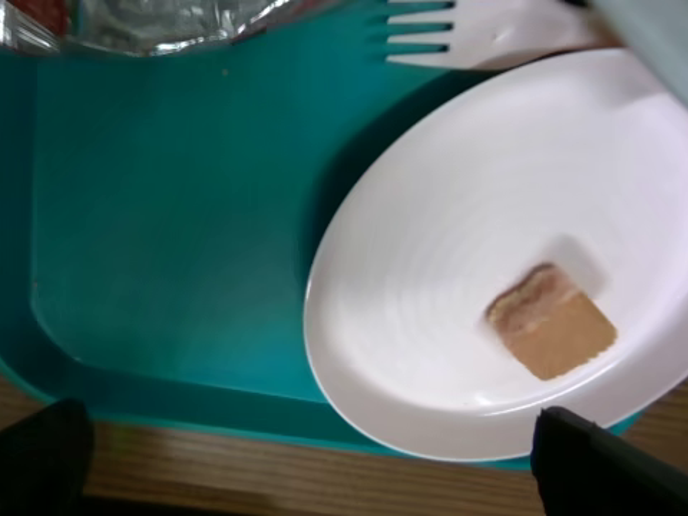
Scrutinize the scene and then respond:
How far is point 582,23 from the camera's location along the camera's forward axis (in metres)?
0.148

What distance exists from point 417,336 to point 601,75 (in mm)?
119

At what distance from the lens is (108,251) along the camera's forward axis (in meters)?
0.171

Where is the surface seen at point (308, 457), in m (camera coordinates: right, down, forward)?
(-0.019, 0.109, 0.252)

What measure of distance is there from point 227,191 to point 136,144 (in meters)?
0.034

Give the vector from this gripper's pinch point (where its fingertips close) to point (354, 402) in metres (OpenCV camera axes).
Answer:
(0.012, 0.030, 0.113)

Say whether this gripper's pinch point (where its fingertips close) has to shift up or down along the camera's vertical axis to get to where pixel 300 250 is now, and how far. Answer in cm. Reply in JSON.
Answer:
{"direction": "up", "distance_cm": 3.7}

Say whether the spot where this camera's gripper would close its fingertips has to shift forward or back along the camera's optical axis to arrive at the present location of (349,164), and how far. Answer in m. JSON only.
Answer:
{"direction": "forward", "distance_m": 0.073}

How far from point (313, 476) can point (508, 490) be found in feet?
0.410

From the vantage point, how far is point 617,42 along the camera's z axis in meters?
0.148

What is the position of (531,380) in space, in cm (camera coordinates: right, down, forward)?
(9.2, 6.0, 23.5)

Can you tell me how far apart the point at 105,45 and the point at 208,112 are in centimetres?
4.6

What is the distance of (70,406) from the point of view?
0.085m

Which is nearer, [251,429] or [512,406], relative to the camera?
[251,429]

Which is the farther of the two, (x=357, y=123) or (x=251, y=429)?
(x=251, y=429)

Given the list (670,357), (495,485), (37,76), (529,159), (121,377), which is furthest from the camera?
(495,485)

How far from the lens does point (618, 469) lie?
7.3 centimetres

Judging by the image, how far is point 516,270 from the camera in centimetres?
19.9

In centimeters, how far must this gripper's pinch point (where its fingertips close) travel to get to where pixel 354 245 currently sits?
9.1

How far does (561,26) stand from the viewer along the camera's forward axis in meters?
0.148

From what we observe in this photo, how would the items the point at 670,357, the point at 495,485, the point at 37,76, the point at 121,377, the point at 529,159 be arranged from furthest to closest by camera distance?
the point at 495,485 → the point at 670,357 → the point at 121,377 → the point at 529,159 → the point at 37,76

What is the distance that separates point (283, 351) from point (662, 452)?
0.250 meters

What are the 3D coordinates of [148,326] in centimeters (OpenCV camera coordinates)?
(-8.2, 2.9, 19.0)

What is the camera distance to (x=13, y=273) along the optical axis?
0.536 ft

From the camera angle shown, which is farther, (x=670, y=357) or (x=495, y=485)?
(x=495, y=485)

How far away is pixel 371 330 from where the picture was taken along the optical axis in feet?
0.667

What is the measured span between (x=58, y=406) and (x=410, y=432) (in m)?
0.174
